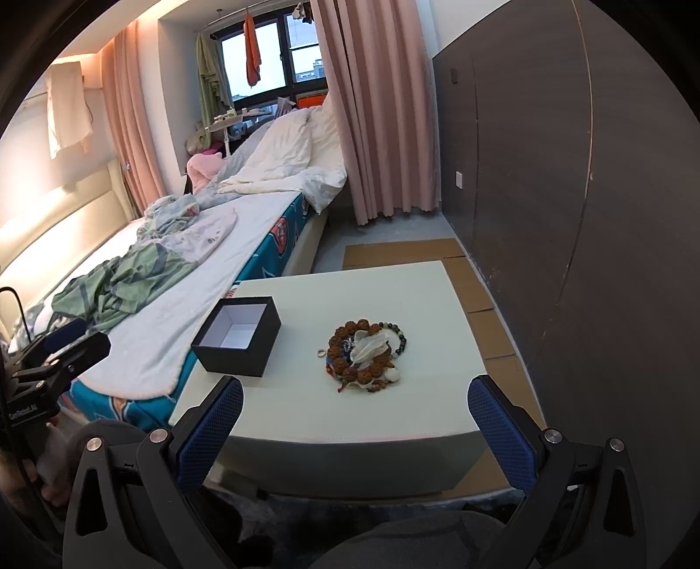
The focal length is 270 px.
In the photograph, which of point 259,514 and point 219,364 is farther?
point 259,514

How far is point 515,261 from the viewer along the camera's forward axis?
838 mm

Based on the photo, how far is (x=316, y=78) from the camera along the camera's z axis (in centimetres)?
202.4

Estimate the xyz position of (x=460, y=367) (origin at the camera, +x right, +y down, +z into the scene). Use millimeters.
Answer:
(140, 87, 326)

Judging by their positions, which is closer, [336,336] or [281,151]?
[336,336]

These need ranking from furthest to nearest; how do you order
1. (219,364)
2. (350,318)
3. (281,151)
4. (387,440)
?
(281,151)
(350,318)
(219,364)
(387,440)

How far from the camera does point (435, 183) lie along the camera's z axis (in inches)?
67.17

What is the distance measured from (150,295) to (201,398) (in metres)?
0.450

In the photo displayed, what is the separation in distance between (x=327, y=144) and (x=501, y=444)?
1916mm

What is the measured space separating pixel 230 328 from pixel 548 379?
0.839 meters

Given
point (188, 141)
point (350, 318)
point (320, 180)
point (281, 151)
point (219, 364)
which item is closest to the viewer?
point (219, 364)

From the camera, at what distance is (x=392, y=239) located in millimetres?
1640

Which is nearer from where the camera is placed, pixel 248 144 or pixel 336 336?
pixel 336 336

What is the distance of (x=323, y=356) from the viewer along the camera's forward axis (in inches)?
15.08

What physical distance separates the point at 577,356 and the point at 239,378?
73.9cm

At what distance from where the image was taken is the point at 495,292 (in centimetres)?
104.7

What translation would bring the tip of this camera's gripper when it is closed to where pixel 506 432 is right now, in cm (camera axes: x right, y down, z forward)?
(5.0, 0.7, -5.8)

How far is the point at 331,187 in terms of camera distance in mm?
1391

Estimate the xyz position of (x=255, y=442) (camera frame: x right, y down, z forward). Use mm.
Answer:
(-122, 176, 286)

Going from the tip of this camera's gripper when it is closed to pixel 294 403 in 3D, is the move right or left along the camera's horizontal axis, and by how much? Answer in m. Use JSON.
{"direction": "left", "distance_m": 0.076}

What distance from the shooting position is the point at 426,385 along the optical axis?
0.315 metres

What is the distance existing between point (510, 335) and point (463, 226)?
76.0 cm

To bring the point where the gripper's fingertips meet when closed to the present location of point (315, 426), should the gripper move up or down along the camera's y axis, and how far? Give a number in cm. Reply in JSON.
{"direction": "down", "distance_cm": 11.1}

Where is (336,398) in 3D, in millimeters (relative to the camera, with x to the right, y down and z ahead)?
(-22, 122, 320)

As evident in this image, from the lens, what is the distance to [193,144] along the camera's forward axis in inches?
69.08

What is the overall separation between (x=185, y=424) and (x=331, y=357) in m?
0.268

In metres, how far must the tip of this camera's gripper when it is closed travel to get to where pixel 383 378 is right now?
0.211
